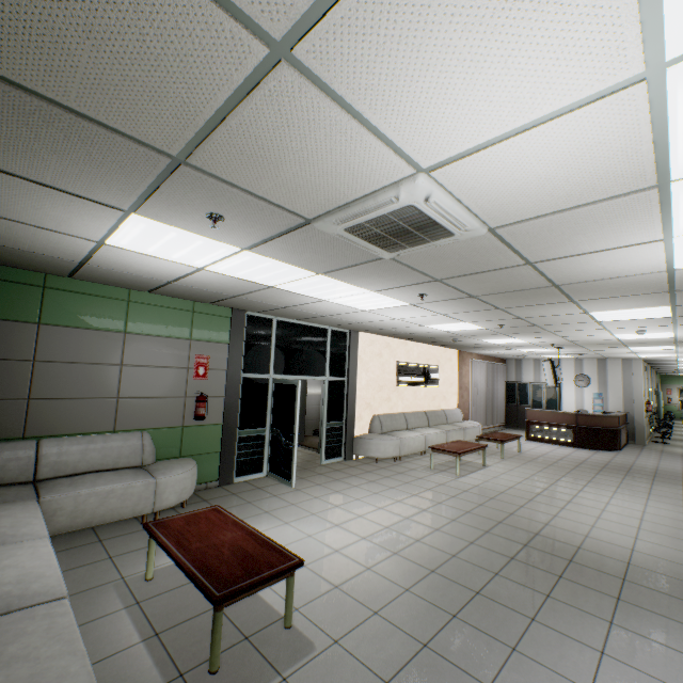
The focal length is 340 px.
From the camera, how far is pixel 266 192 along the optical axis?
2.29 meters

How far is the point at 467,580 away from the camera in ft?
11.9

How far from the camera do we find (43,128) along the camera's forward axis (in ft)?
5.77

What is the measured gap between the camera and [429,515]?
530 centimetres

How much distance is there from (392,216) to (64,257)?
12.5 feet

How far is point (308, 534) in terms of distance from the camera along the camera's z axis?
4.51 metres

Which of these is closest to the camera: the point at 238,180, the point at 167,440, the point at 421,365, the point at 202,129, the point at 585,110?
the point at 585,110

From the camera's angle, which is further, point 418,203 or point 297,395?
point 297,395

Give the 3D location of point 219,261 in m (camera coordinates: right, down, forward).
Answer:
(-1.37, -0.89, 3.83)

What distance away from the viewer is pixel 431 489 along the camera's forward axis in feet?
21.6

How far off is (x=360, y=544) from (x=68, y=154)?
4669mm

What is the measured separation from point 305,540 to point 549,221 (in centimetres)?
434

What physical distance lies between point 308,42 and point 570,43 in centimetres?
92

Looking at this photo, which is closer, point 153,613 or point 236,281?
point 153,613

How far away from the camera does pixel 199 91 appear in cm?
148

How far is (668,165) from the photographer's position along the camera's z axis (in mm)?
1847

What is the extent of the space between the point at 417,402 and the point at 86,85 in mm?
10631

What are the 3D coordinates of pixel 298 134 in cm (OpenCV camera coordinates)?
(-22, -104, 172)

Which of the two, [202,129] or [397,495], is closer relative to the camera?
[202,129]

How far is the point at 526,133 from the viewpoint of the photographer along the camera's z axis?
5.38 feet

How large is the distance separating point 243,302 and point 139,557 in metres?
3.80

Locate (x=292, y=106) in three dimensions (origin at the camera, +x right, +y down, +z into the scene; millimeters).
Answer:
(-218, -1058, 1536)

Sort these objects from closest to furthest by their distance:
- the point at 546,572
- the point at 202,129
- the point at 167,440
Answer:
1. the point at 202,129
2. the point at 546,572
3. the point at 167,440
